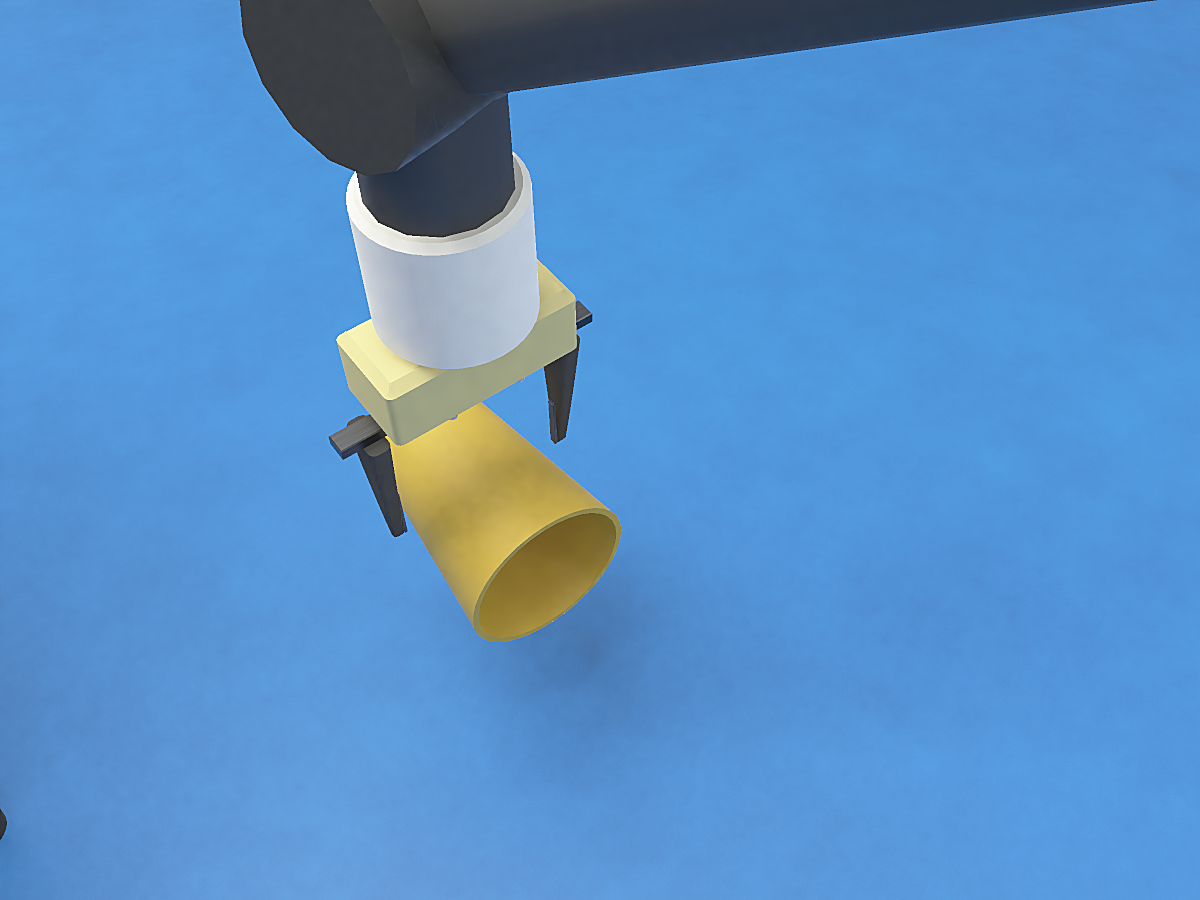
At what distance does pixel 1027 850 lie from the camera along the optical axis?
611 mm

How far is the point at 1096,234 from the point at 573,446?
0.442 m

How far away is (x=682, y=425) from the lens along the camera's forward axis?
826 mm

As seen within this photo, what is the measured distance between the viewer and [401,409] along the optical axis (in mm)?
495

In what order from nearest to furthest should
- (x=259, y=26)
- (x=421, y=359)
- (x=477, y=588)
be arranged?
(x=259, y=26) → (x=421, y=359) → (x=477, y=588)

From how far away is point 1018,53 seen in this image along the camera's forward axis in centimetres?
114.4

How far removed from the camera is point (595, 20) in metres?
0.327

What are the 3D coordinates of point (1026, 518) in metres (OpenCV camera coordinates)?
(0.255, 0.041, 0.758)

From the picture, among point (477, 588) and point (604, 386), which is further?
point (604, 386)

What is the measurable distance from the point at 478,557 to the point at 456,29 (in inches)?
10.38

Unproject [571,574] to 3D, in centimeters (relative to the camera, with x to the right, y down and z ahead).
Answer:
(-1.4, 6.2, 62.6)

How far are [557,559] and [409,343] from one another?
0.185 m

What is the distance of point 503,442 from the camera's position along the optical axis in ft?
1.954

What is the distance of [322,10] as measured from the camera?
366 mm

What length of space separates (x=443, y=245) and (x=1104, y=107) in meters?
0.826

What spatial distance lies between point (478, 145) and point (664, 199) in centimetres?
60.3

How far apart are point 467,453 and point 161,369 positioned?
15.44 inches

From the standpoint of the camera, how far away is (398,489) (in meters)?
0.609

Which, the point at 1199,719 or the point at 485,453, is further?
the point at 1199,719

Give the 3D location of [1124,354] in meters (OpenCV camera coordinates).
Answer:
(0.354, -0.064, 0.856)

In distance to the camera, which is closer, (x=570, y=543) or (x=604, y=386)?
(x=570, y=543)

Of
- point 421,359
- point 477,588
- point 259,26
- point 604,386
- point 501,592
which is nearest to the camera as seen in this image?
point 259,26

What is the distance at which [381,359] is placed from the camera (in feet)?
1.624
